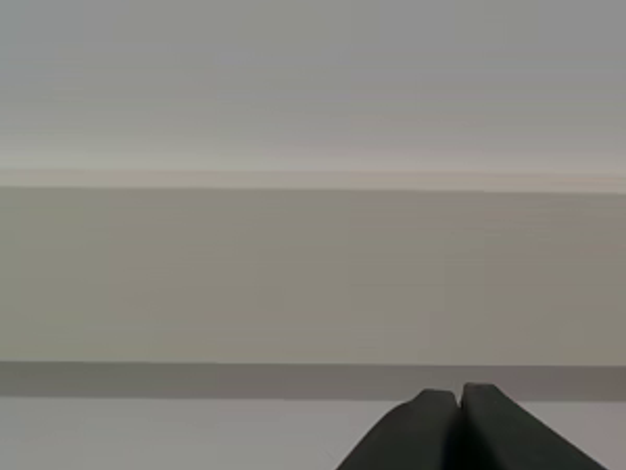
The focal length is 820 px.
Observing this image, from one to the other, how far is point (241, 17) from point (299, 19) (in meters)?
0.028

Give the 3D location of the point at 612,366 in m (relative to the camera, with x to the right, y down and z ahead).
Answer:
(0.163, 0.072, 0.433)

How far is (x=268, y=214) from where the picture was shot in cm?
44.3

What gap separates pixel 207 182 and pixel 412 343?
0.447 feet

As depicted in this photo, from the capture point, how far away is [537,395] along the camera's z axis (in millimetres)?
460

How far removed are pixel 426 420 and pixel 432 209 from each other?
0.340 meters

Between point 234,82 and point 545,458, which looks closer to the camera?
point 545,458

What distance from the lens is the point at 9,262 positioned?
466 mm

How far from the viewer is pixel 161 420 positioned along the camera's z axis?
20.27 inches

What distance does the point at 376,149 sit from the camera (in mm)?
421

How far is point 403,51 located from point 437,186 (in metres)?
0.070

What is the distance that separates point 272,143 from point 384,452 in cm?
35.0

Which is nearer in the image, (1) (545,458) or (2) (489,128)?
(1) (545,458)

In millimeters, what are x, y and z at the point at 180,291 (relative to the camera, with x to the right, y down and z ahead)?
(-74, 32, 468)

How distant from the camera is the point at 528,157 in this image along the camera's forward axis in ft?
1.367

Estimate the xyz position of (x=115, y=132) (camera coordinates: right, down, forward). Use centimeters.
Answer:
(-9.9, -5.1, 42.6)

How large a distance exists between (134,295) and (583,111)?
0.263 meters

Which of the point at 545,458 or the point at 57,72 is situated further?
the point at 57,72

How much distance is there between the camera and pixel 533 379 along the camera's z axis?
1.492 feet

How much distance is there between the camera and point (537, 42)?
0.398 metres

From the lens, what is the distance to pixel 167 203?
442mm
